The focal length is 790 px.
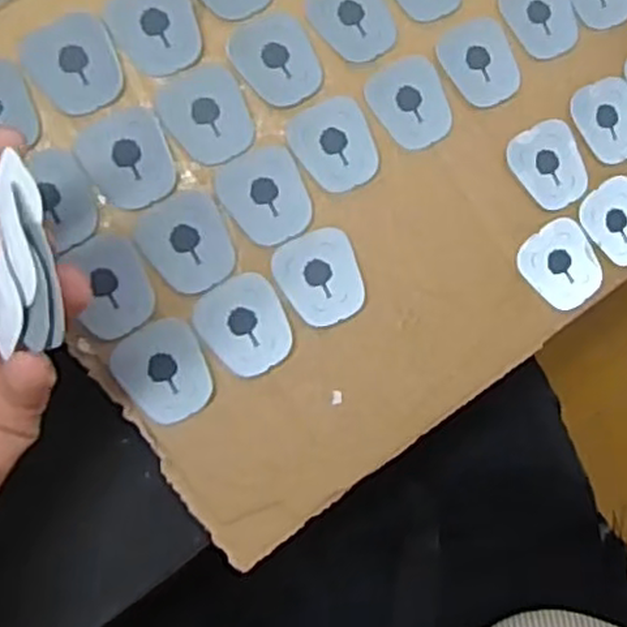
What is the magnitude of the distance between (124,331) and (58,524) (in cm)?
8.8

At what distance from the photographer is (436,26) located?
338 mm

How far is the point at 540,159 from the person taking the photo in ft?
1.126

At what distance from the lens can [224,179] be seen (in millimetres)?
329

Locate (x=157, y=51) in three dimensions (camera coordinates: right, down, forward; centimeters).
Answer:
(-6.2, -10.8, 32.5)

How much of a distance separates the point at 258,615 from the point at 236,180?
0.887 ft

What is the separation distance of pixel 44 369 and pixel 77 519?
13.9cm

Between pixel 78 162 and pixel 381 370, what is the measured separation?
149mm

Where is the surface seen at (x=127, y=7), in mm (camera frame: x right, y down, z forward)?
(-75, -126, 325)

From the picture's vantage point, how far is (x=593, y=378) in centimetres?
116.9

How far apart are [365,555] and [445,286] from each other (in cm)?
18.4

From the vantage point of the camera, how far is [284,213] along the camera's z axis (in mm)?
331

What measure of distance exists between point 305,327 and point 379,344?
0.033 m

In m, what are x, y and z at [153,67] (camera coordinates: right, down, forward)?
(-0.064, -0.101, 0.325)

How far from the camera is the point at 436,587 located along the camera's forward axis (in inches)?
17.04

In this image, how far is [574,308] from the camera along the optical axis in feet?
1.135

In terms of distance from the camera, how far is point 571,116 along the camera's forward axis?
34.4cm

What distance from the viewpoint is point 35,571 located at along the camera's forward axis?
353mm
